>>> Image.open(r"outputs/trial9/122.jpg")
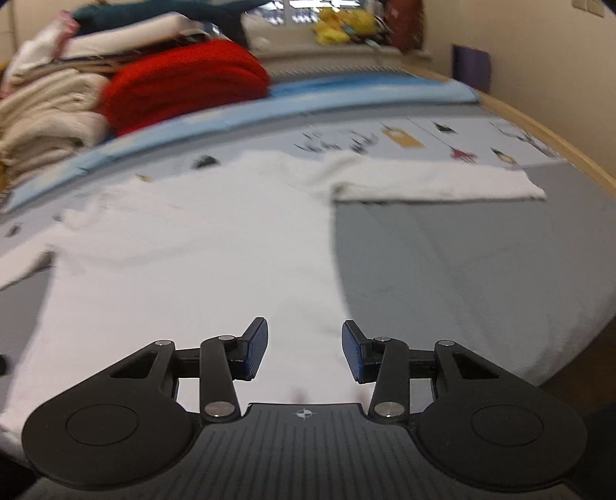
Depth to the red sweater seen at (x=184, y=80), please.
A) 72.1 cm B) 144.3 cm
A)

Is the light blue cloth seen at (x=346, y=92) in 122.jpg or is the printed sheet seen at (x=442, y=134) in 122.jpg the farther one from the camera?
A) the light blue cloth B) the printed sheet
A)

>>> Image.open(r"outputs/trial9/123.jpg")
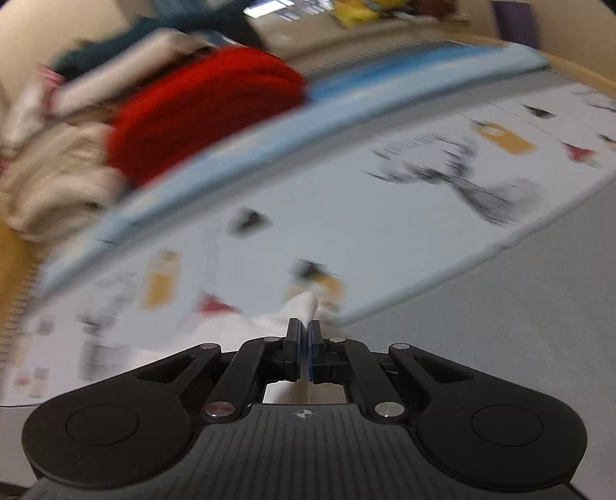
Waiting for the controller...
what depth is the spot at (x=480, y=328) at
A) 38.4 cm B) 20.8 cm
B)

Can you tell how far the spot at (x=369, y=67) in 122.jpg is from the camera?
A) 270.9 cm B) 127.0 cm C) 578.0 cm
B)

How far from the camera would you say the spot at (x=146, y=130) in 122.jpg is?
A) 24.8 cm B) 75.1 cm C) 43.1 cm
B)

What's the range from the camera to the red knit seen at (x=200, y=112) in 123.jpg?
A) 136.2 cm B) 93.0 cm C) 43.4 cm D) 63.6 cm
D)

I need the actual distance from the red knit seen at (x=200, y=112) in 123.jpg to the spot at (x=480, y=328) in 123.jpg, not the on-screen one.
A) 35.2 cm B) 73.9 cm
B)

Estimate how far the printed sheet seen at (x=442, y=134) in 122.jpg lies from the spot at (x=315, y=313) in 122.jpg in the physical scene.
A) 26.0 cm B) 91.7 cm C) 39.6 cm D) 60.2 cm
D)

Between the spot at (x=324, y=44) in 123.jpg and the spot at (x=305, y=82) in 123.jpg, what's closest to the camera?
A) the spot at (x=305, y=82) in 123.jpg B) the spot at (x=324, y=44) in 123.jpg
A)

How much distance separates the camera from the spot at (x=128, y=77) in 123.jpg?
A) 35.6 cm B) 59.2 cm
B)

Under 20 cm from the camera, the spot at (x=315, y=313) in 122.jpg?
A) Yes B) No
B)

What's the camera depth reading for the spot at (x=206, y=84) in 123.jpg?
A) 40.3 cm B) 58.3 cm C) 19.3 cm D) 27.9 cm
B)

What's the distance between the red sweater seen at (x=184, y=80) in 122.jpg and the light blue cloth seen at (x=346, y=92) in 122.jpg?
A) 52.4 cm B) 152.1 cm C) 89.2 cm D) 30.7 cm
A)

